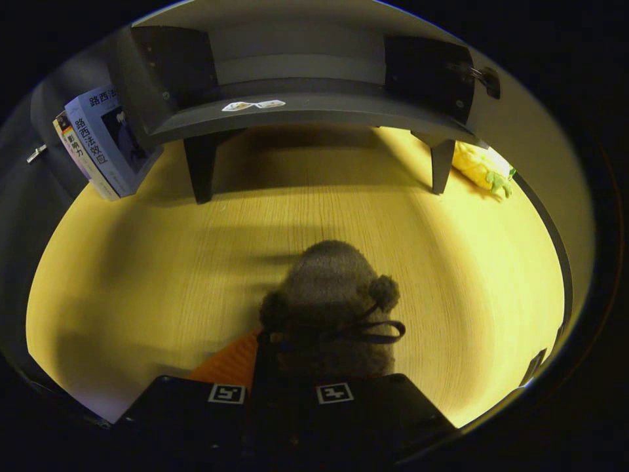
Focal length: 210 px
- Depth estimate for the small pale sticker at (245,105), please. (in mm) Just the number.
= 160
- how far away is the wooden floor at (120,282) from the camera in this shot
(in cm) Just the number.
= 16.2
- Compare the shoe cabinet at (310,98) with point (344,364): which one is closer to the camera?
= point (344,364)
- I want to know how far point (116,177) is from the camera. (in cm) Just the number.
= 21.6
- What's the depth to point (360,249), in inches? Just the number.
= 8.0
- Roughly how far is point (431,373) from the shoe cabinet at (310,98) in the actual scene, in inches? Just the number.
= 12.2
